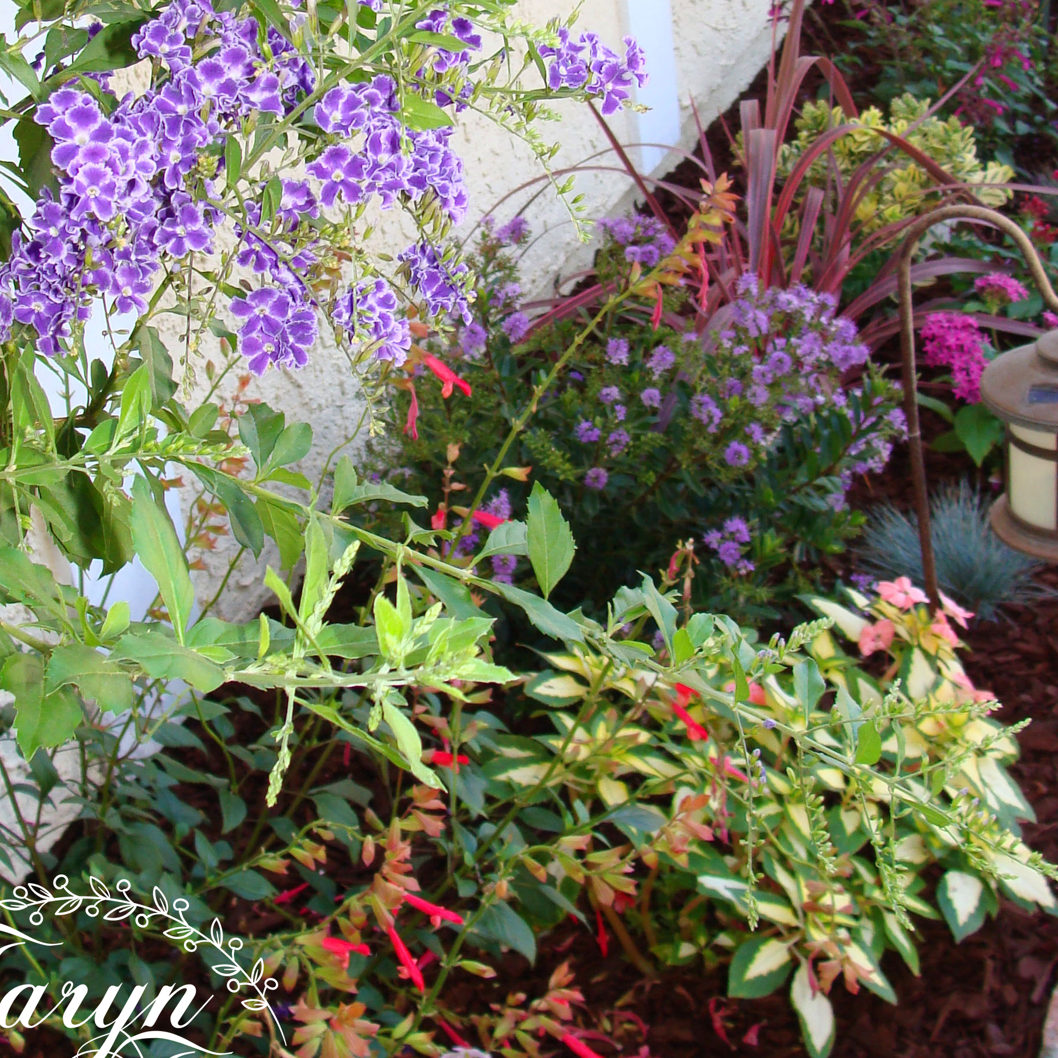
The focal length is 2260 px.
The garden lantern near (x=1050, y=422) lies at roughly 1.49 m from the camera.
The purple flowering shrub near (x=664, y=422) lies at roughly 1.81 m from the camera.
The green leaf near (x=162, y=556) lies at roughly 0.89 m from the camera.
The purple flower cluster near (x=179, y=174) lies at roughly 0.96 m from the camera.
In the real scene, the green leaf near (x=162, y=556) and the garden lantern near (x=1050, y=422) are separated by 0.78 m, point to point.
